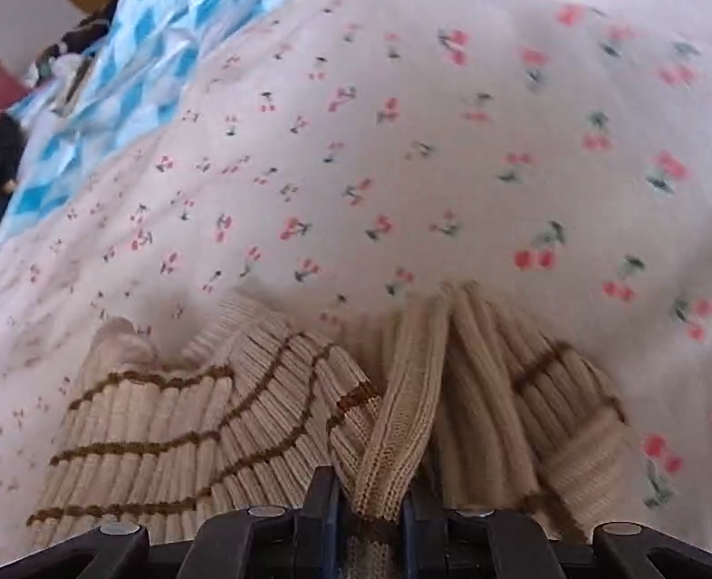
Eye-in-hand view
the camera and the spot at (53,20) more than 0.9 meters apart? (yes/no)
Yes.

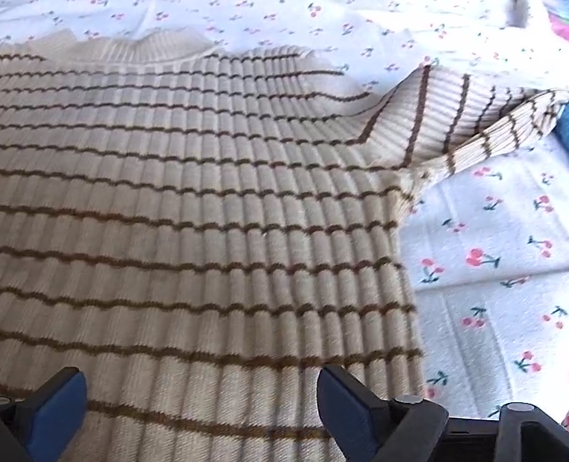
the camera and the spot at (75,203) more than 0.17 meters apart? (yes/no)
Yes.

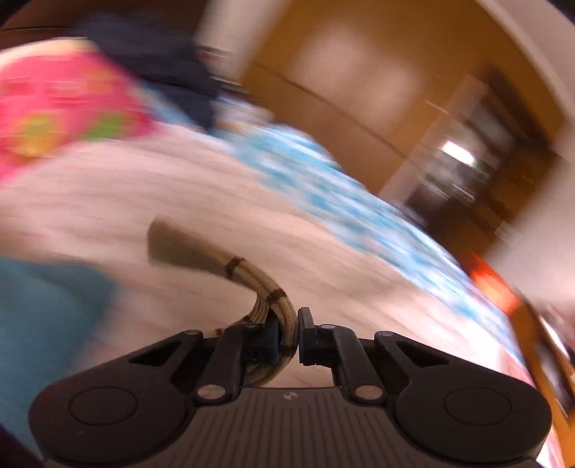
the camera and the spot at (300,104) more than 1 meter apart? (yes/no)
Yes.

